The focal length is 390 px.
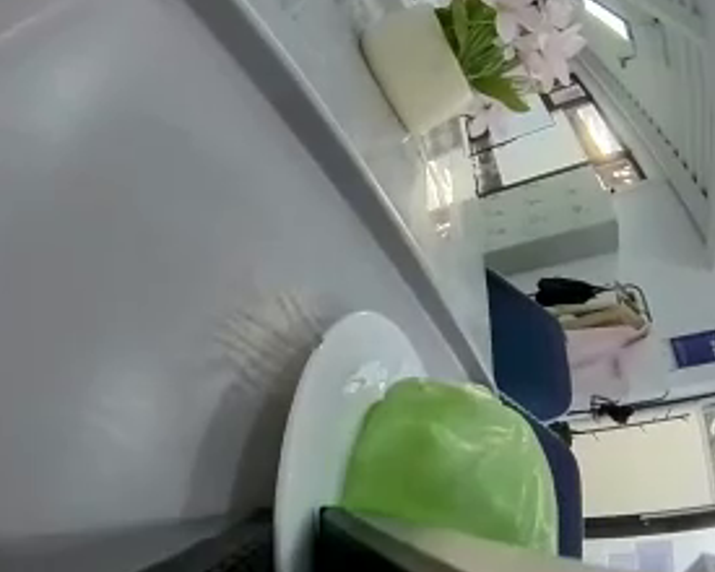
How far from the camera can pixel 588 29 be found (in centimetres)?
421.1

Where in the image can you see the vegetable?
(448, 466)

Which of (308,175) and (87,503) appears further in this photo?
(308,175)

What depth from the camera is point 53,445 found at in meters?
0.06

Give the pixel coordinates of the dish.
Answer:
[308, 419]

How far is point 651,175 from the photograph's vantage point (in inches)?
155.32

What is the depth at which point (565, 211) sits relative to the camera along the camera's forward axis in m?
3.79

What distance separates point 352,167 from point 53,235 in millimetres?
141

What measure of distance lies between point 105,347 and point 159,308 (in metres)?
0.02

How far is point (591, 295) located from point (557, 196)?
1.32 metres

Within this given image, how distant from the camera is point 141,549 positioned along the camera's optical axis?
2.83 inches

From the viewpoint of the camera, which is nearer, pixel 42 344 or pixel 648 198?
pixel 42 344

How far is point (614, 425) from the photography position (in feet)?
9.73

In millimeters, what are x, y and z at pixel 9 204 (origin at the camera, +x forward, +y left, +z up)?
(66, 75, 20)

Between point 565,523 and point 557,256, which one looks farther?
point 557,256

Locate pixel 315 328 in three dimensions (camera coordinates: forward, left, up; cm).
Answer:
(15.5, 1.6, -1.7)

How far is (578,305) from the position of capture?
3.03 metres

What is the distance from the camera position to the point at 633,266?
348.2 cm

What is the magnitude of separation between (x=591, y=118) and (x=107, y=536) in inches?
244.94
